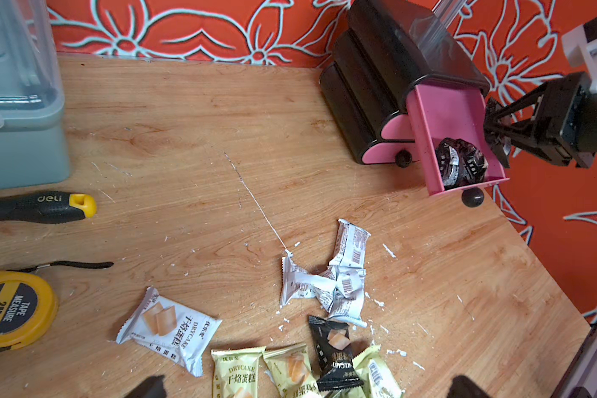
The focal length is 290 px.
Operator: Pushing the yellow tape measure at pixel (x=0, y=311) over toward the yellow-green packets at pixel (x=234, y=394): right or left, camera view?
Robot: right
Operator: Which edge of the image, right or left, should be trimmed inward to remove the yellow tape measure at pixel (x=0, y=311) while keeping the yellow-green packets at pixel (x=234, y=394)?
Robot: left
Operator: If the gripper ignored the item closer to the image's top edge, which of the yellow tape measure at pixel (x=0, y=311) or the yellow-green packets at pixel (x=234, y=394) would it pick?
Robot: the yellow-green packets
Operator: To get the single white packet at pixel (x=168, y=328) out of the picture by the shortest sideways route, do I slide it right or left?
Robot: left
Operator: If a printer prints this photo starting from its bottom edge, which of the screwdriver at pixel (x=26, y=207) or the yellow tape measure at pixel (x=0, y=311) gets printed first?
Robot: the yellow tape measure
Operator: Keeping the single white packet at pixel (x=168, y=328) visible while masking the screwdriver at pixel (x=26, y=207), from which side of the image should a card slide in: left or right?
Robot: left
